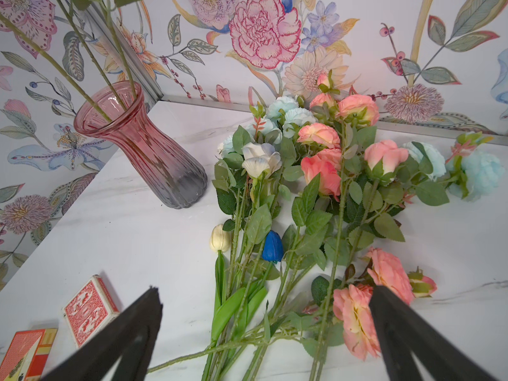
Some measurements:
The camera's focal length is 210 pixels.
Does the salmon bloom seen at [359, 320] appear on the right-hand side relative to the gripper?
yes

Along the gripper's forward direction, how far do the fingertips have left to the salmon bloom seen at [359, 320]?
8.7 cm

